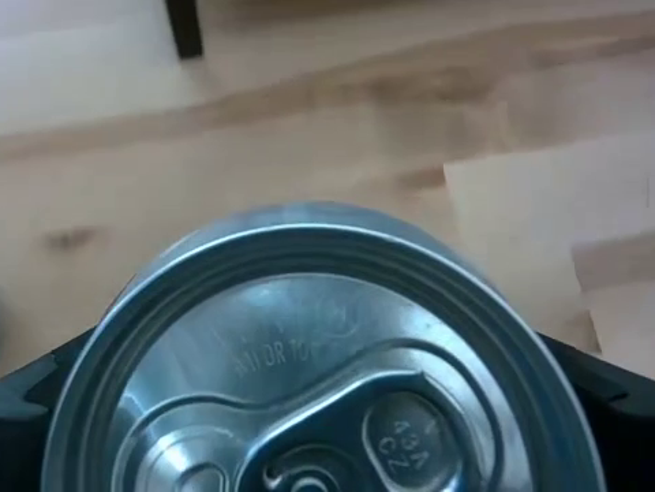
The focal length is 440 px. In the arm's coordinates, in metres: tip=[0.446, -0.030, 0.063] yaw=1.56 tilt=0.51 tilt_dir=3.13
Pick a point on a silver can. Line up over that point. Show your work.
Silver can: at (310, 361)
Going straight down, the gripper lands at: (309, 318)
Gap right in the image ≈ -0.004 m
Gap up in the image ≈ -0.005 m
Image right, in the arm's axes = (cos(yaw), sin(yaw)) = (cos(1.56), sin(1.56)) = (0.011, 1.000)
Image up, in the arm's axes = (-sin(yaw), cos(yaw)) = (-1.000, 0.011)
Move = gap right * image right + gap up * image up = -0.004 * (0.011, 1.000) + (-0.005) * (-1.000, 0.011) = (0.005, -0.004) m
Goal = tip + move = (0.446, -0.030) + (0.005, -0.004) = (0.451, -0.034) m
Distance to move = sqrt(0.005^2 + (-0.004)^2) = 0.006 m
Lined up already (within 0.02 m)? 0.006 < 0.02, so yes
